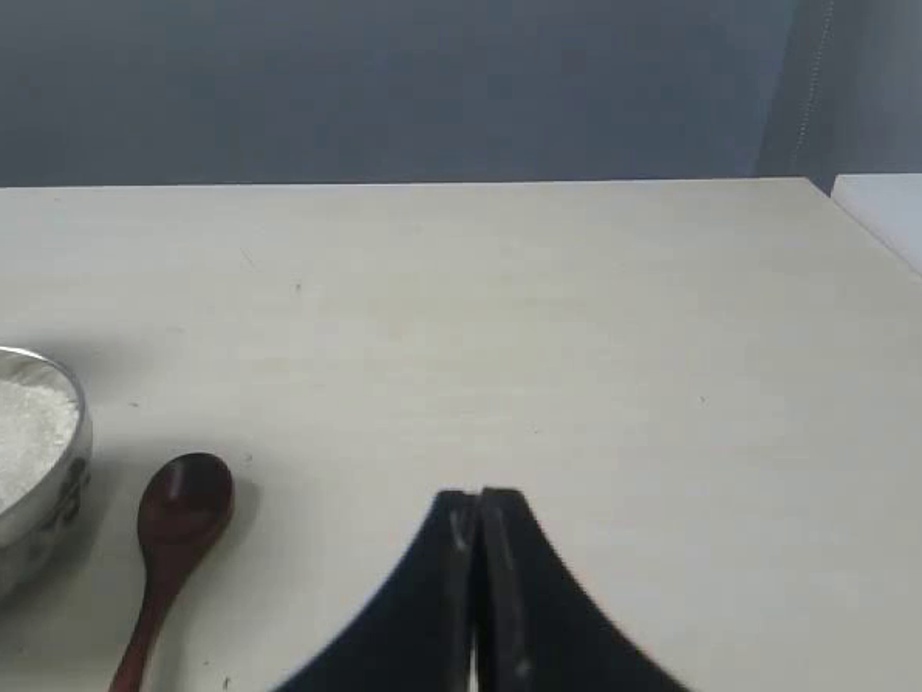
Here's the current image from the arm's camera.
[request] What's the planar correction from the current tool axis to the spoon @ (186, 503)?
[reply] 12.7 centimeters to the left, 11.1 centimeters down
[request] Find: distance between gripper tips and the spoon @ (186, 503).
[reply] approx. 25.3 centimeters
